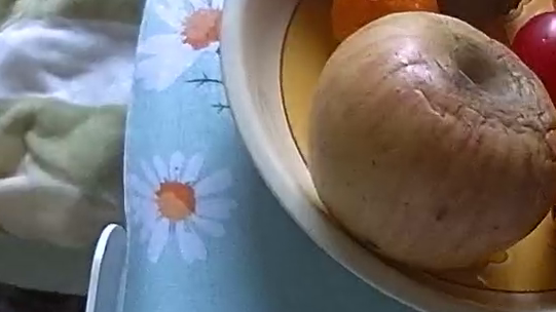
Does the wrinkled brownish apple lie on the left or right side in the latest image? right
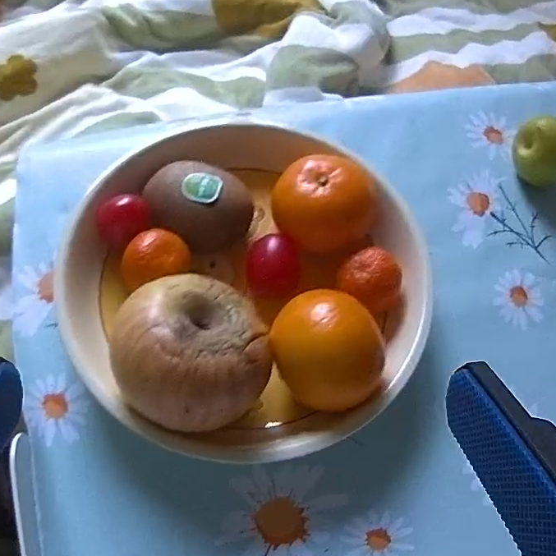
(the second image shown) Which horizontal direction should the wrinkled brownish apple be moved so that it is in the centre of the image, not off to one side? right
